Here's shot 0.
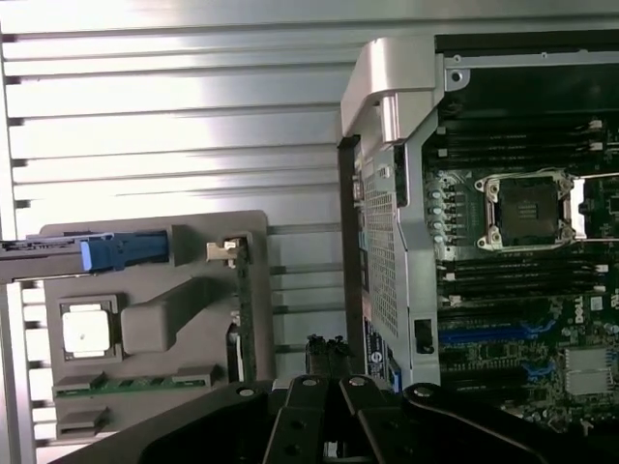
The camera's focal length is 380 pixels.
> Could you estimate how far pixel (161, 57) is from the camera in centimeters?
around 36.9 cm
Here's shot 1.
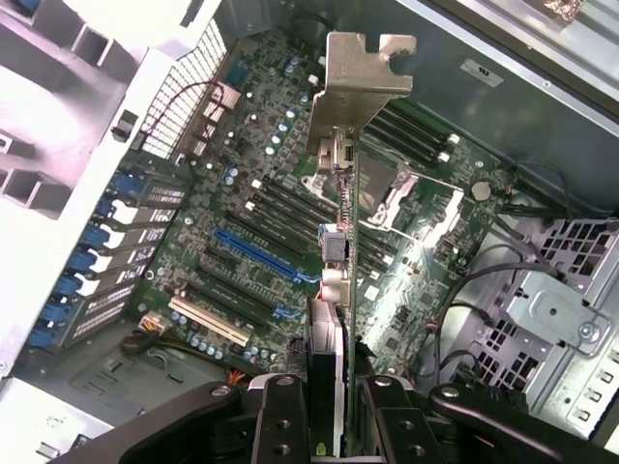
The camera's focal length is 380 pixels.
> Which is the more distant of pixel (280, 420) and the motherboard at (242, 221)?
the motherboard at (242, 221)
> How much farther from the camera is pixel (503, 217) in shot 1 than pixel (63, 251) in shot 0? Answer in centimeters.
18.5 cm
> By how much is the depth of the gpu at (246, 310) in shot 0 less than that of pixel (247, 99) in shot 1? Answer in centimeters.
6.4 cm
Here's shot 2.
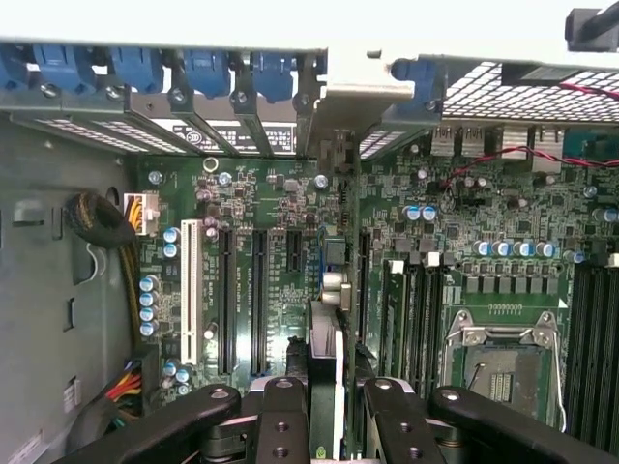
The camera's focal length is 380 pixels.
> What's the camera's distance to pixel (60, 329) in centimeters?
around 16.9 cm
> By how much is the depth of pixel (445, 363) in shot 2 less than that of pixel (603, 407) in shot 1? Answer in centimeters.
7.7 cm
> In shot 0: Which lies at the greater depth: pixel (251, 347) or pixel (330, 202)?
pixel (330, 202)
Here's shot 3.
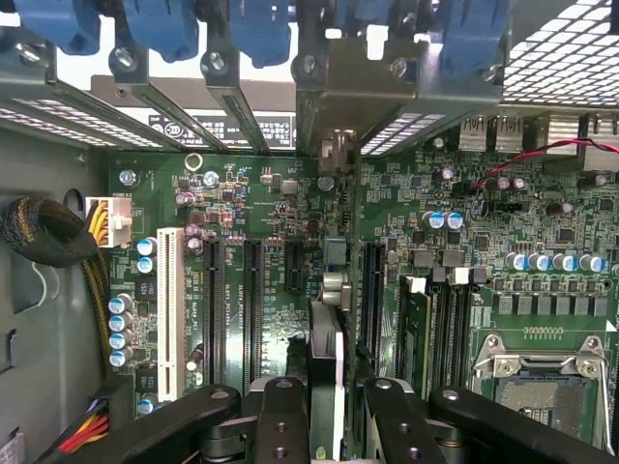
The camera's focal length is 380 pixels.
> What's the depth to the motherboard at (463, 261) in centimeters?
around 19.8 cm
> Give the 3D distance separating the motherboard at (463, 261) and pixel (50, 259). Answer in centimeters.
around 18.5 cm
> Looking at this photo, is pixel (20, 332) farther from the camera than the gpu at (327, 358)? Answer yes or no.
yes
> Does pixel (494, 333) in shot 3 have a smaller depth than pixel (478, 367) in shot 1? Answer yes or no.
yes
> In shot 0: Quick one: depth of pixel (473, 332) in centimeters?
around 36.6 cm
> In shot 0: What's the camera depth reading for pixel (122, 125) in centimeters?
around 37.0 cm
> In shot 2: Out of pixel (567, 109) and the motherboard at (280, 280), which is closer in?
pixel (567, 109)
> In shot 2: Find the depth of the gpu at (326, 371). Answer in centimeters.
around 12.3 cm
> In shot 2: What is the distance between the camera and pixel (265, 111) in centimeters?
around 13.0 cm
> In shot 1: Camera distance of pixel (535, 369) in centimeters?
around 32.3 cm
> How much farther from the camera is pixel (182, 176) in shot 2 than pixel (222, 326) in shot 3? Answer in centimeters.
3.2 cm
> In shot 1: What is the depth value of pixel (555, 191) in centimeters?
around 38.9 cm
